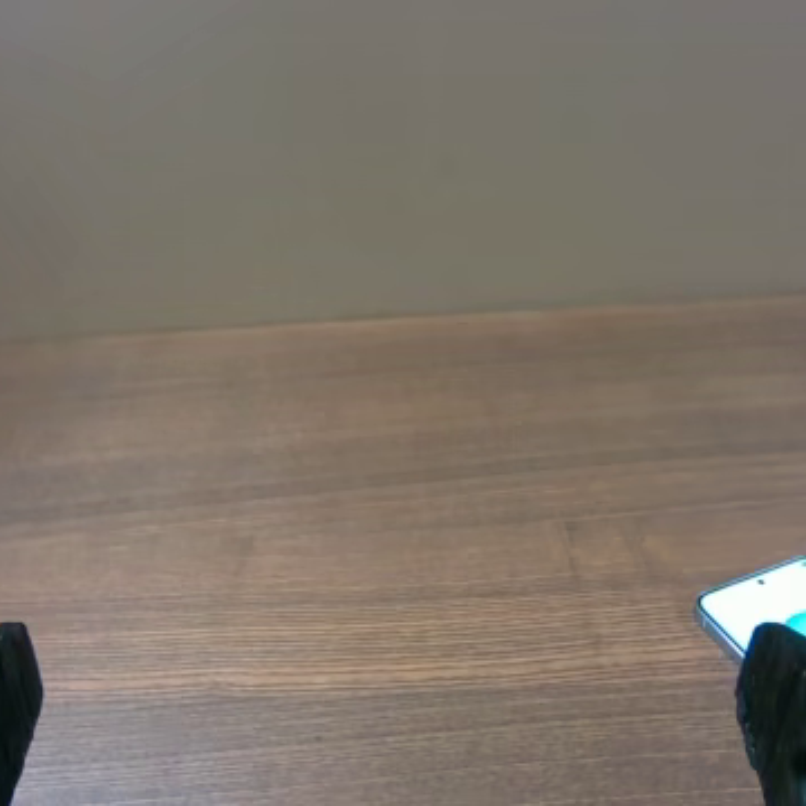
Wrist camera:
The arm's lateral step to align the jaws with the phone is 17.2 centimetres to the right.
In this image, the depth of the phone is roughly 31.1 centimetres.
